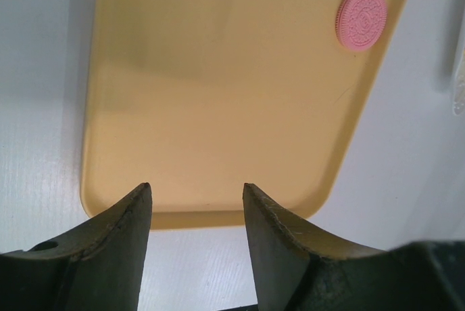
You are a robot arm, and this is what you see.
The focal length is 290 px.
I need to line up with the pink round. How far sideways in inches? Digits only. Count right as positive. 5.0
How far away along the pointing direction is the tan board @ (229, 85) from the gripper fingertips in inches? Digits only. 3.5
How far must the arm move sideways so the gripper is aligned with the tan board in inches? Digits only. Positive means right. 0.9
Along the direction of approach, how far does the pink round lie ahead of the tips in inches? Digits only. 5.7
